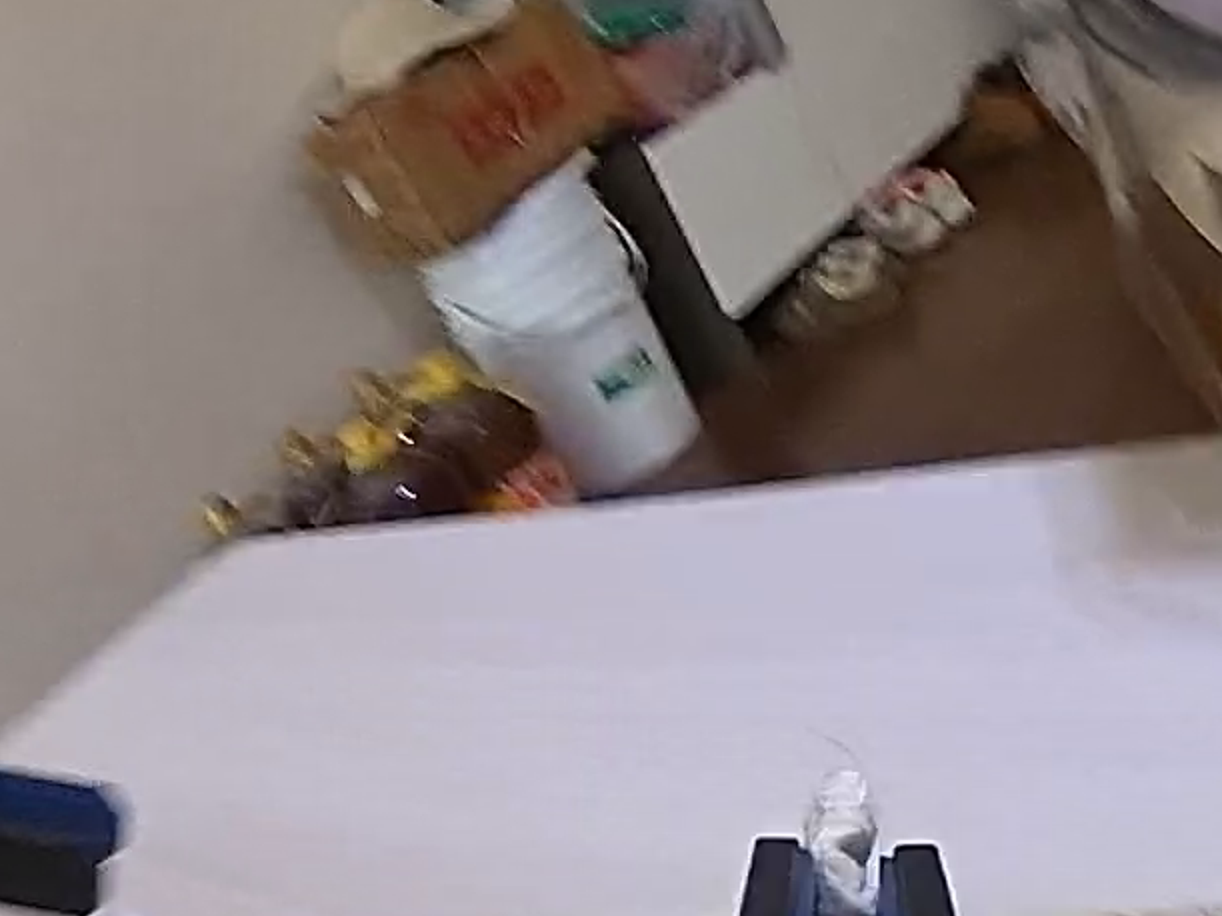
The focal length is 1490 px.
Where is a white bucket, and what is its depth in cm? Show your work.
Position in the image: (545, 303)
Endpoints: (496, 222), (662, 465)
Apparent size = √((662 - 496)² + (465 - 222)²) = 294 px
True size ≈ 45.6 cm
Distance from the camera = focal length × true size / apparent size = 1490 × 45.6 / 294 = 231.1 cm
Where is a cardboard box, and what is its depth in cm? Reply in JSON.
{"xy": [423, 159], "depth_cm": 204.5}
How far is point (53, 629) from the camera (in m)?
1.899
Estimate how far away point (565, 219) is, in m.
2.172
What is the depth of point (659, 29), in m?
2.425
